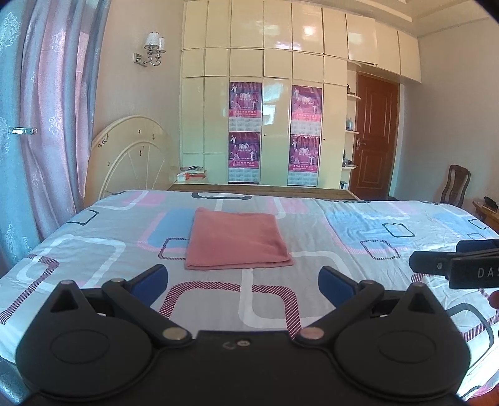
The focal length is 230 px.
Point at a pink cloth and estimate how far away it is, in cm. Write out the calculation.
Location: (224, 240)
Opposite edges: (190, 239), (282, 239)
Size in the image = 282 - 190 = 92 px
Real size ~ 23.7 cm
Depth = focal length * real size / size in the image = 230 * 23.7 / 92 = 59.2 cm
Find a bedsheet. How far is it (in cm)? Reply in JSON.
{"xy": [130, 231], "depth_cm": 64.5}
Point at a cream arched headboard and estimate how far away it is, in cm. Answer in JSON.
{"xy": [134, 154], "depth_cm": 153.0}
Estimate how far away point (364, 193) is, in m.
3.555
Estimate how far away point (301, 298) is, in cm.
42.9
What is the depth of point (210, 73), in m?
2.478
